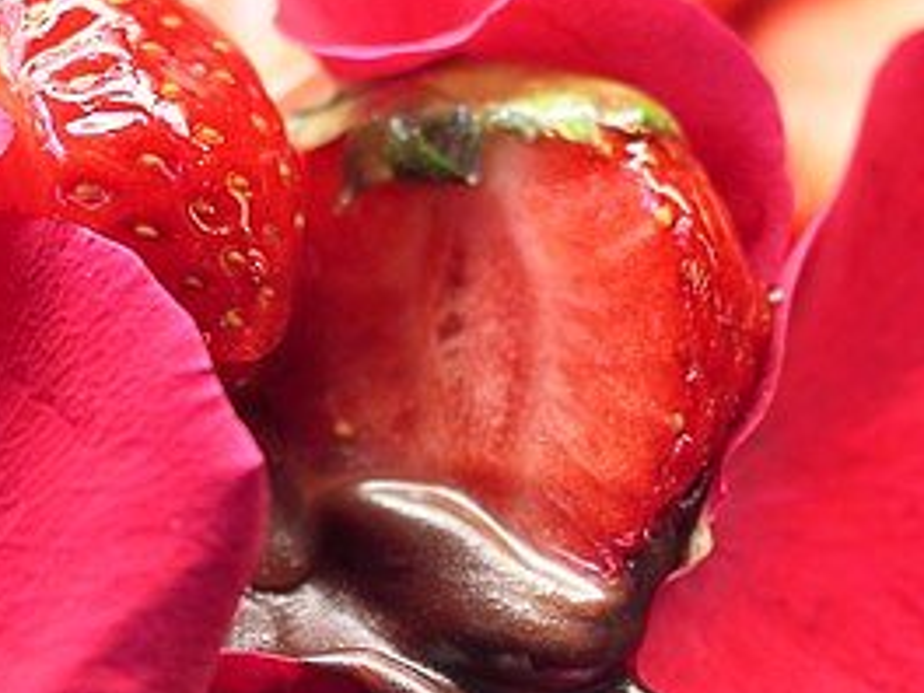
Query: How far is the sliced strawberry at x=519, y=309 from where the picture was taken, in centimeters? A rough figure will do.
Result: 40cm
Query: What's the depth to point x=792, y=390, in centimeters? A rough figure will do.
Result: 41cm
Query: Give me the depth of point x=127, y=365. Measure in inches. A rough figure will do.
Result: 15in
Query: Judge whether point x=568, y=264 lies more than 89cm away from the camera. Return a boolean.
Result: false
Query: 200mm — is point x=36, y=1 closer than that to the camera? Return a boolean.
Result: false
